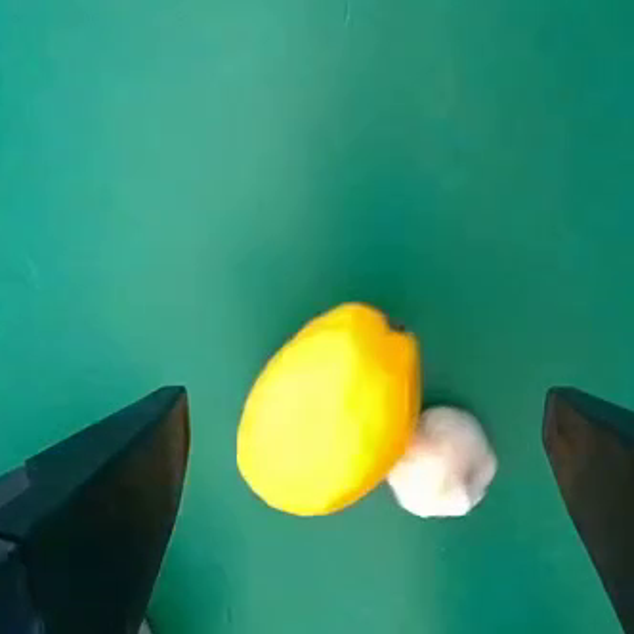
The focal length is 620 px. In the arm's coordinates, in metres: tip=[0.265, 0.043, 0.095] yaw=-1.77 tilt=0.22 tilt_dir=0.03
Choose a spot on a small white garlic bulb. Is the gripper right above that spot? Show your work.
Small white garlic bulb: at (440, 464)
Going straight down, the gripper lands at: (367, 350)
Error right in the image ≈ 0.023 m
Error up in the image ≈ -0.039 m
Image right, in the arm's axes = (cos(yaw), sin(yaw)) = (cos(-1.77), sin(-1.77)) = (-0.198, -0.980)
Image up, in the arm's axes = (-sin(yaw), cos(yaw)) = (0.980, -0.198)
Move = error right * image right + error up * image up = 0.023 * (-0.198, -0.980) + (-0.039) * (0.980, -0.198) = (-0.043, -0.015) m
Goal = tip + move = (0.265, 0.043) + (-0.043, -0.015) = (0.222, 0.028) m
Length of the move = sqrt((-0.043)^2 + (-0.015)^2) = 0.046 m
Lined up (within 0.02 m)? 0.046 >= 0.02, so no
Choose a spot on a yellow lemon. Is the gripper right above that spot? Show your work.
Yellow lemon: at (329, 409)
Going straight down, the gripper lands at: (367, 350)
Error right in the image ≈ -0.011 m
Error up in the image ≈ -0.016 m
Image right, in the arm's axes = (cos(yaw), sin(yaw)) = (cos(-1.77), sin(-1.77)) = (-0.198, -0.980)
Image up, in the arm's axes = (-sin(yaw), cos(yaw)) = (0.980, -0.198)
Move = error right * image right + error up * image up = -0.011 * (-0.198, -0.980) + (-0.016) * (0.980, -0.198) = (-0.014, 0.014) m
Goal = tip + move = (0.265, 0.043) + (-0.014, 0.014) = (0.251, 0.057) m
Length of the move = sqrt((-0.014)^2 + 0.014^2) = 0.01980 m
Lined up (within 0.02 m)? 0.01980 < 0.02, so yes
